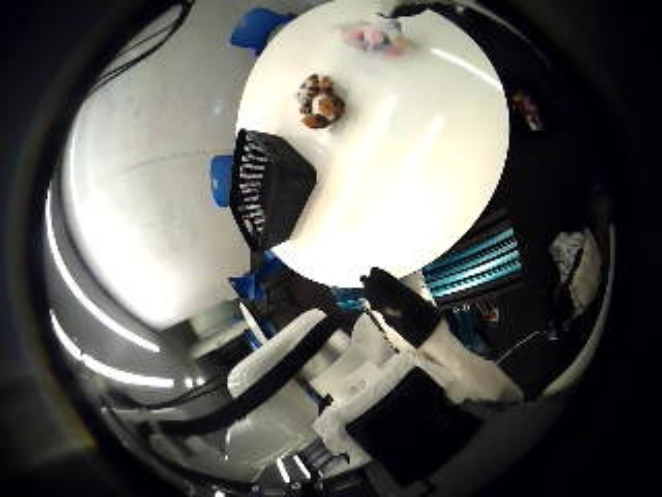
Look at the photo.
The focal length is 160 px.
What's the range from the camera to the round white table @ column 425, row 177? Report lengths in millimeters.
about 240 millimeters
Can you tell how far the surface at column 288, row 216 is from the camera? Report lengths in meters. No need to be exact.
about 0.46 meters
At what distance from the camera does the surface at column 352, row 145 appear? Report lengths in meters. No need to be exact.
about 0.31 meters
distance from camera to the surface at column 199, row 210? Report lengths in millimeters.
about 1886 millimeters
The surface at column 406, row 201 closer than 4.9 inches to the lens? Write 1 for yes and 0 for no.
0
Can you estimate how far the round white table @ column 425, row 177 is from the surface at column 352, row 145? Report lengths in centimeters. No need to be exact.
about 17 centimeters
